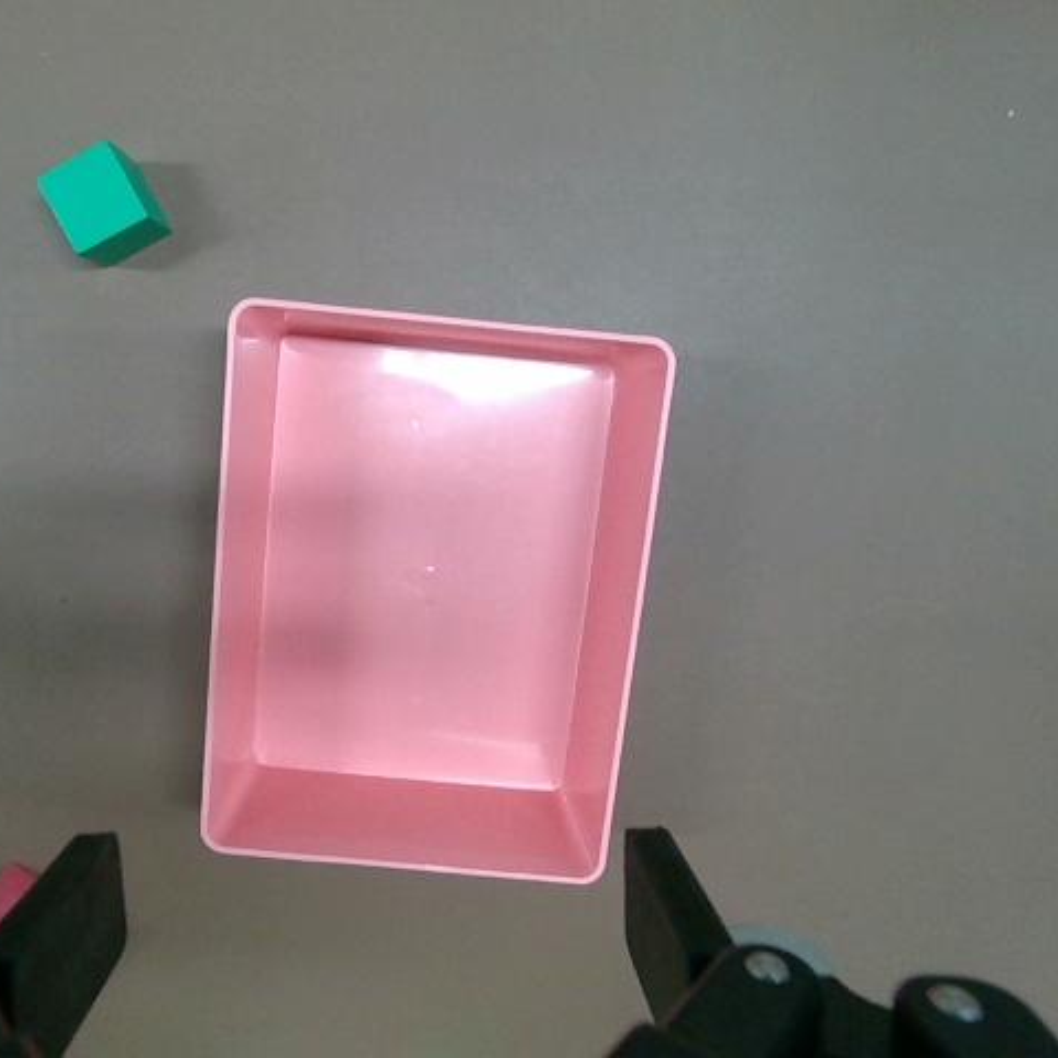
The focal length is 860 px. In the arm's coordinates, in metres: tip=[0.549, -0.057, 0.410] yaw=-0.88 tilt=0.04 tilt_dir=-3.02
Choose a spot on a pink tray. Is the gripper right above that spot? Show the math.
Pink tray: pixel (437, 483)
Where the gripper would land: (422, 527)
Gap right in the image ~ 0.010 m
Gap up in the image ~ 0.029 m
Image right, in the arm's axes = (cos(yaw), sin(yaw)) = (cos(-0.88), sin(-0.88)) = (0.637, -0.771)
Image up, in the arm's axes = (-sin(yaw), cos(yaw)) = (0.771, 0.637)
Move = gap right * image right + gap up * image up = 0.010 * (0.637, -0.771) + 0.029 * (0.771, 0.637) = (0.029, 0.011) m
Goal = tip + move = (0.549, -0.057) + (0.029, 0.011) = (0.578, -0.046) m
Distance to move = sqrt(0.029**2 + 0.011**2) = 0.031 m
Lined up (within 0.02 m)? 0.031 >= 0.02, so no
